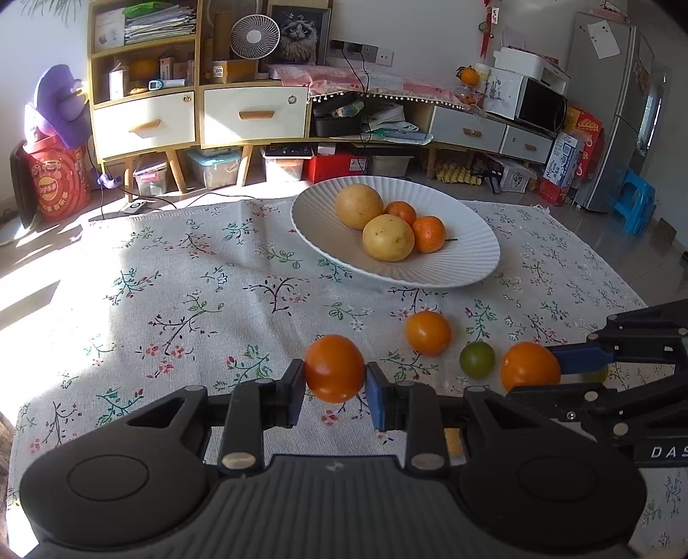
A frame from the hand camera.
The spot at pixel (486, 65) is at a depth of 122.5 cm.
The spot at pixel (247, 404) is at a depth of 8.9 cm.
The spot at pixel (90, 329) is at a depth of 19.8 cm.
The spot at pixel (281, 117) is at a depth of 98.7 cm.
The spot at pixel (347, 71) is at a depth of 99.6 cm.
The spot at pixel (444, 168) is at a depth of 146.0 cm.
